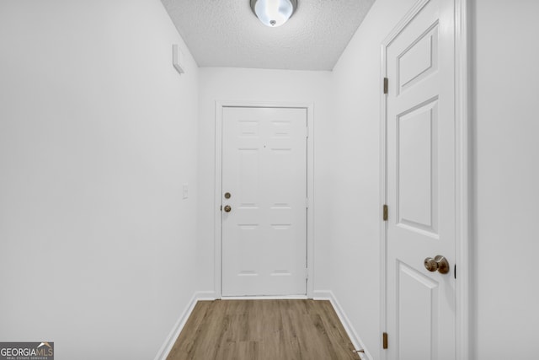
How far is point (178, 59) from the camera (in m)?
1.876
